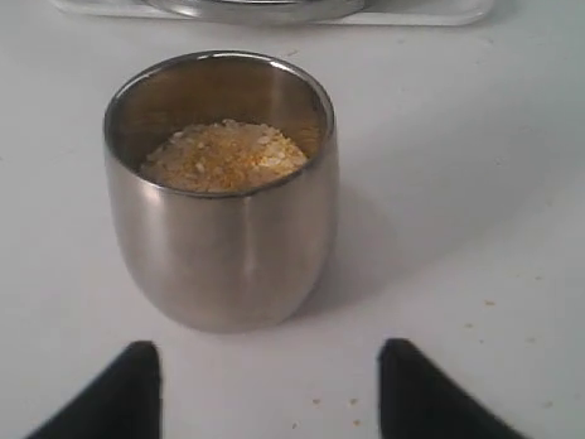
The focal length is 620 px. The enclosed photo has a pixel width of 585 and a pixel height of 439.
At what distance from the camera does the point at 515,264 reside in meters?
0.248

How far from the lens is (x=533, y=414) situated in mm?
206

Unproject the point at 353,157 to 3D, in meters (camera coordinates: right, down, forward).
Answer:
(0.028, -0.029, 0.288)

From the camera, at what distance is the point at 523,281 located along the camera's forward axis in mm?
243

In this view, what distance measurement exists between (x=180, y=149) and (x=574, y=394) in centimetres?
15.4

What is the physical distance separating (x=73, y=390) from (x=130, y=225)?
0.064 m

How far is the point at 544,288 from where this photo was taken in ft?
0.791

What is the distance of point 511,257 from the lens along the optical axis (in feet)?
0.820

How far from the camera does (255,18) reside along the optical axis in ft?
1.101

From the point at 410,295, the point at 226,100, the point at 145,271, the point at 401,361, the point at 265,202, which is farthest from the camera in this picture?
the point at 410,295

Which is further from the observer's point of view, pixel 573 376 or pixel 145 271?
pixel 573 376

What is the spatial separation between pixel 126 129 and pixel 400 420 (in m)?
0.126

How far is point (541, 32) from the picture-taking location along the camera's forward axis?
0.363 meters

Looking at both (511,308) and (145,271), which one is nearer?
(145,271)

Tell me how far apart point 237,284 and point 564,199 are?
16.0 cm

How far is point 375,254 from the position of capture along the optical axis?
0.249 meters

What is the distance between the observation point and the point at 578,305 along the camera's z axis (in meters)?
0.236

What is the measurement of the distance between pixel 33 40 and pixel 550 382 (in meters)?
0.310

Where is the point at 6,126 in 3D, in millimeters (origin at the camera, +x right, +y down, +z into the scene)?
(-138, -45, 295)

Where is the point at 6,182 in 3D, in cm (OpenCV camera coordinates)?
(-12.6, -1.6, 26.9)

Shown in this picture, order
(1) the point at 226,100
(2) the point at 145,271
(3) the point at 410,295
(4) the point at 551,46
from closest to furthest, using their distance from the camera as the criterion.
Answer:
(2) the point at 145,271 < (1) the point at 226,100 < (3) the point at 410,295 < (4) the point at 551,46

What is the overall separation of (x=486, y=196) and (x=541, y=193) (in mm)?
24

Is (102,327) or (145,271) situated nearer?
(145,271)
